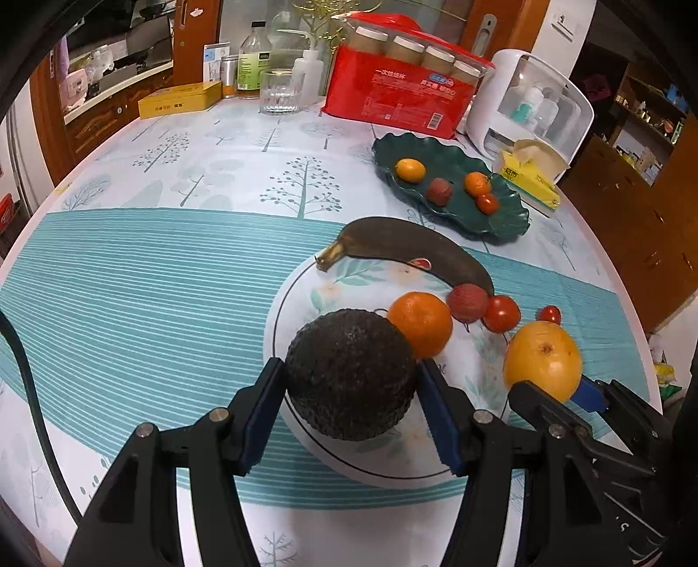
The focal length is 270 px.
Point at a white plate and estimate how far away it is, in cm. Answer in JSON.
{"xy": [401, 457], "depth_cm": 14.2}
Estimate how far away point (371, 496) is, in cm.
12.5
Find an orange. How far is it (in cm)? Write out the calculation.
Location: (422, 317)
Opposite edges: (404, 294), (443, 348)
Span in the image = sqrt((443 - 404)^2 + (348 - 294)^2) = 67 px
Actual span ≈ 4.3 cm
Distance = focal length * actual span / span in the image = 270 * 4.3 / 67 = 17.3 cm
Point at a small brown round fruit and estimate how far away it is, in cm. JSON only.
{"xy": [439, 192], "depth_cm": 27.7}
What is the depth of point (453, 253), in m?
0.212
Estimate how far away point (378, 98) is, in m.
0.392
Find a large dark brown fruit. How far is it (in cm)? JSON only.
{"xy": [350, 363], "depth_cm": 9.5}
